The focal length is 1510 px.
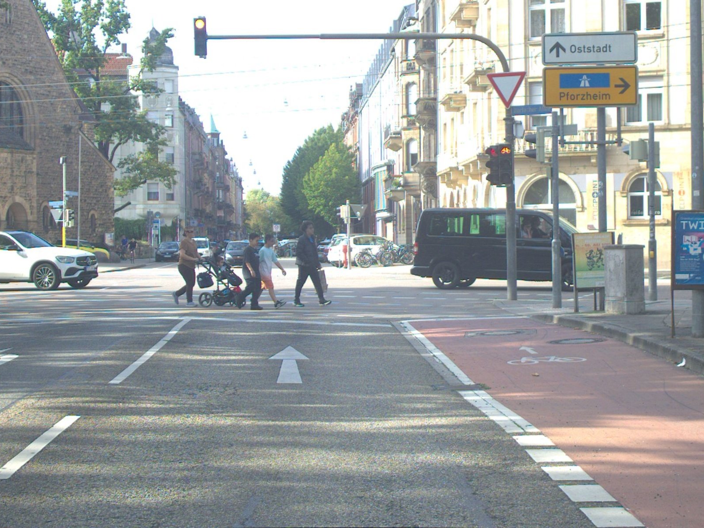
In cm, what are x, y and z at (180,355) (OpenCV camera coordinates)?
(-205, 109, 1803)

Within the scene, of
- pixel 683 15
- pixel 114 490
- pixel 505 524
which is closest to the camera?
pixel 505 524

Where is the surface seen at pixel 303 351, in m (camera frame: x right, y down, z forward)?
(-0.60, 1.09, 18.94)

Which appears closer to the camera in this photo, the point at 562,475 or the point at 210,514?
the point at 210,514

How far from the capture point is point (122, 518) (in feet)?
26.0

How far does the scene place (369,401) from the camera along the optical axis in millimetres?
13437

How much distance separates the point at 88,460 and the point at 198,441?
115cm

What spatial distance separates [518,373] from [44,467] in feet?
24.4

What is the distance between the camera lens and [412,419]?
39.5ft

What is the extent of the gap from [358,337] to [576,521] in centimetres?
1331

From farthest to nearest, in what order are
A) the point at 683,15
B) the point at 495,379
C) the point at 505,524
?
the point at 683,15, the point at 495,379, the point at 505,524

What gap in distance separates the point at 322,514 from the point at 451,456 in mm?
2127

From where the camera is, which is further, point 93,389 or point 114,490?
point 93,389

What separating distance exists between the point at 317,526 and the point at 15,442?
359 cm

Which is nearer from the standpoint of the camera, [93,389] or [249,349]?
[93,389]

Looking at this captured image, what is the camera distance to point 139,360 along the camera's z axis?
1725 centimetres

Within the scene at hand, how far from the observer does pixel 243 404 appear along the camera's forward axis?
13150 millimetres

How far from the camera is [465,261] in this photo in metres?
36.0

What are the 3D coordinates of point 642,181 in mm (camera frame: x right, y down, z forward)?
(11600, -3271, 60271)

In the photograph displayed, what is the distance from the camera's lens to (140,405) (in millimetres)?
12836

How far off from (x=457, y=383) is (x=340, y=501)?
7001mm

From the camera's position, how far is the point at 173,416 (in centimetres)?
1220

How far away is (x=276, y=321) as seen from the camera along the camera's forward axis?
24.0 m
